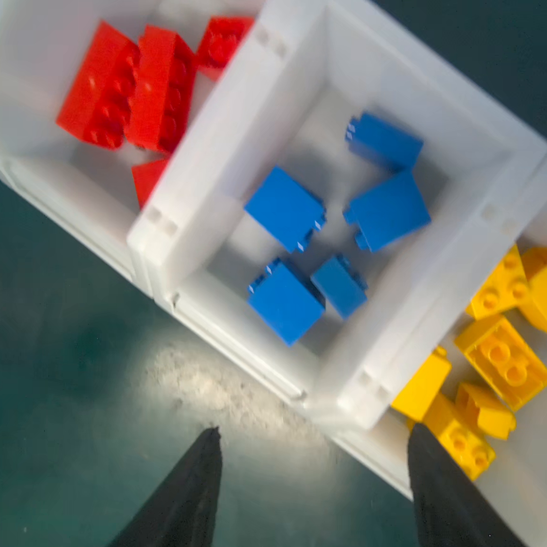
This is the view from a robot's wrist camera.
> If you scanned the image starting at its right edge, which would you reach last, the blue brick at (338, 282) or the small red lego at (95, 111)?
The small red lego.
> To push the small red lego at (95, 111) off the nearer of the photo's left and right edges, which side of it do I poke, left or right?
Right.
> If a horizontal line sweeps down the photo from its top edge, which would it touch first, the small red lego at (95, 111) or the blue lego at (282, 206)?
The small red lego.
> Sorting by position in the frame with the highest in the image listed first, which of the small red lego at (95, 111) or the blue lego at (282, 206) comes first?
The small red lego.
